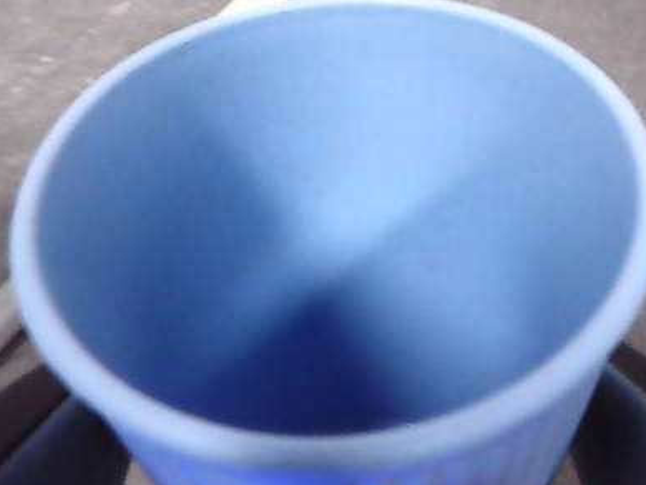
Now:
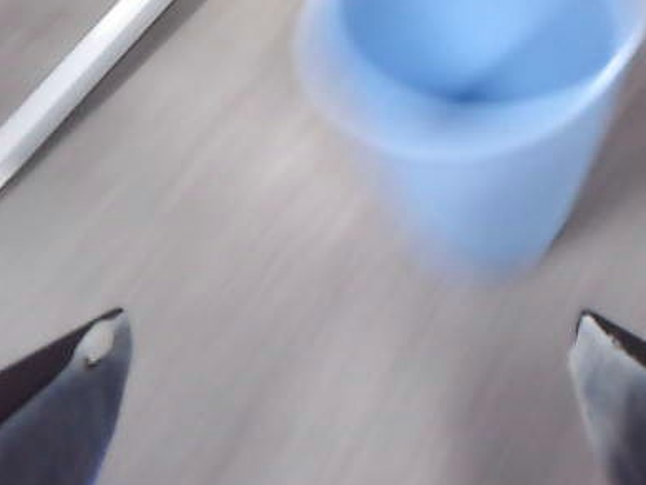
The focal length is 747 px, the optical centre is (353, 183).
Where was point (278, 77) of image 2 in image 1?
hidden
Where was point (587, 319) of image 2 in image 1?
on the gripper
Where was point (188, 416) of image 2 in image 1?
out of view
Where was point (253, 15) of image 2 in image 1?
hidden
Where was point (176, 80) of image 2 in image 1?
hidden
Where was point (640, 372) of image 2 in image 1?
on the gripper
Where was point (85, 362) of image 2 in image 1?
on the gripper
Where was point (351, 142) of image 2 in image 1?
hidden
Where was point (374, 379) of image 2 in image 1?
out of view
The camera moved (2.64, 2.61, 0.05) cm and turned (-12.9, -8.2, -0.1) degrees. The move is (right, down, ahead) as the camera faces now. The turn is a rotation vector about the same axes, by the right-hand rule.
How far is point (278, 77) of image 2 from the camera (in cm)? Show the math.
Match in image 1: hidden, so can't triangulate
Depth: about 32.6 cm
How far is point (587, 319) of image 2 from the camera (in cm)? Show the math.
Match in image 1: it moves with the camera, so can't triangulate
Depth: about 12.9 cm
